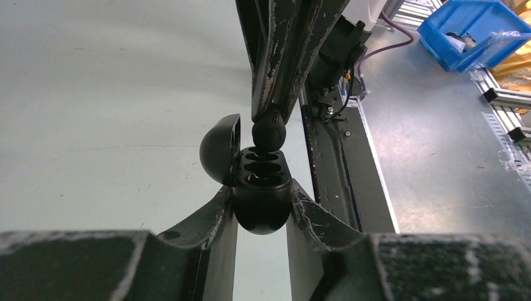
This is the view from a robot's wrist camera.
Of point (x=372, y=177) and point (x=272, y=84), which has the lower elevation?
It's point (x=372, y=177).

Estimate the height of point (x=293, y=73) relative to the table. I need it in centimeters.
It's 28.6 cm up.

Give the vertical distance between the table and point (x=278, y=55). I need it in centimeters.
Its height is 29.2 cm.

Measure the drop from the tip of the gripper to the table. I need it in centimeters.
The tips are 23.3 cm up.

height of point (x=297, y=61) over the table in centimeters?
Its height is 29.1 cm.

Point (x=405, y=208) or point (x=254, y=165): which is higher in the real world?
Point (x=254, y=165) is higher.

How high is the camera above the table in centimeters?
It's 36.6 cm up.

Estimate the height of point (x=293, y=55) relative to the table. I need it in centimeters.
It's 29.3 cm up.

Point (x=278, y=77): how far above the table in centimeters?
It's 28.3 cm up.

